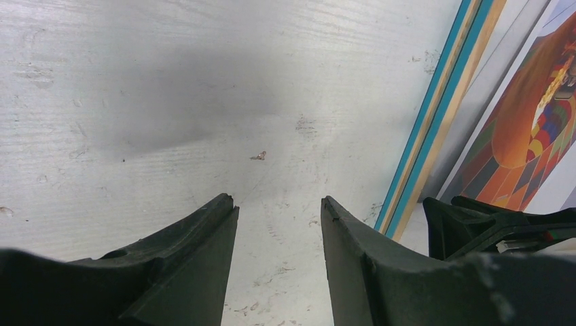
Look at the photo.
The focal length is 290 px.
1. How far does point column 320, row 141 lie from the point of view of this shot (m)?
about 0.221 meters
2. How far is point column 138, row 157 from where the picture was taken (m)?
about 0.168 meters
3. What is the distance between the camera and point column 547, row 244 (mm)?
about 200 millimeters
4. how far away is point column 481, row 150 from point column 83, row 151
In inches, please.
about 14.7 inches
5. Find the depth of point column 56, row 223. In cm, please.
about 16.4 centimeters
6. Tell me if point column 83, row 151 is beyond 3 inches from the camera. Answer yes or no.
yes
